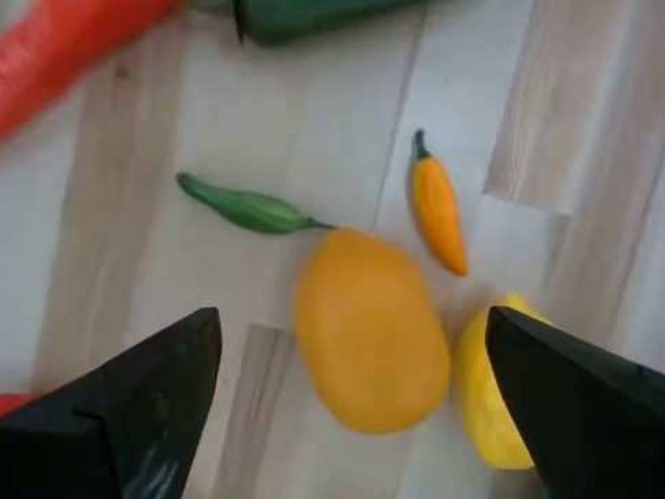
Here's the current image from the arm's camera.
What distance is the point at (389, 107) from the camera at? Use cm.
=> 19.6
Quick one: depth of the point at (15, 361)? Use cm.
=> 19.2
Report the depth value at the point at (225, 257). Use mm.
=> 196
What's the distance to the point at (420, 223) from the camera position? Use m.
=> 0.202
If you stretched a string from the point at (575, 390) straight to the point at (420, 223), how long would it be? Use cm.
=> 12.9
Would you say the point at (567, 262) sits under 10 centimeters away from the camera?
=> No
